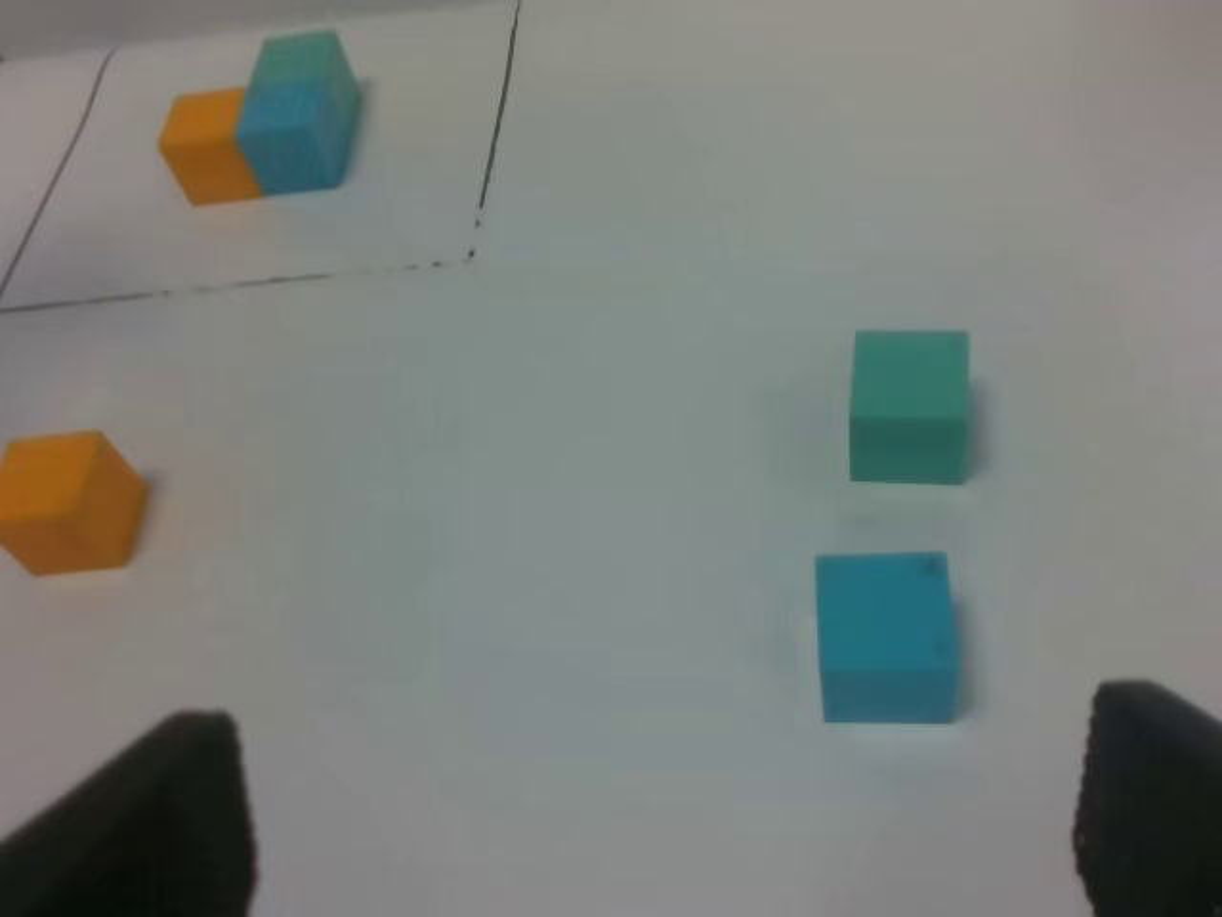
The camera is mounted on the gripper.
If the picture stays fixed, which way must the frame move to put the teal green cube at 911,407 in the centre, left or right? Right.
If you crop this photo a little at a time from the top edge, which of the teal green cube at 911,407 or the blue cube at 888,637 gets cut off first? The teal green cube.
